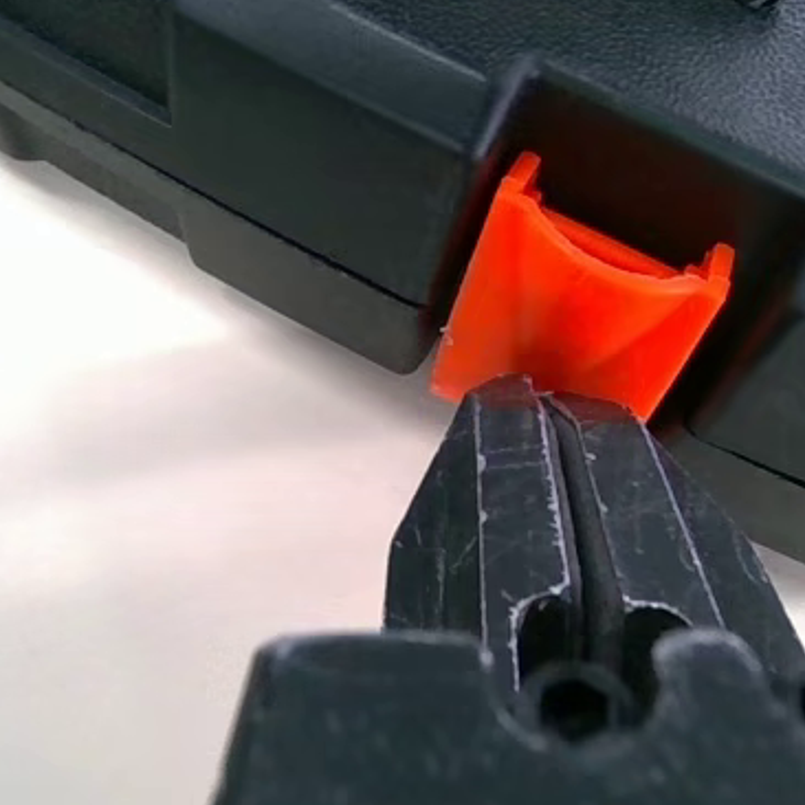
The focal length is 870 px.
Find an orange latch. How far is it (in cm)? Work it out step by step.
Pixel: (581, 304)
Endpoints: (467, 266), (682, 367)
Span in the image = √((682 - 467)² + (367 - 266)²) = 238 px
Real span ≈ 2.6 cm
Depth = focal length · real span / span in the image = 870 · 2.6 / 238 = 9.5 cm
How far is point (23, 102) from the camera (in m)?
0.117
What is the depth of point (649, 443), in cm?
8.2
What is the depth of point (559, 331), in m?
0.095
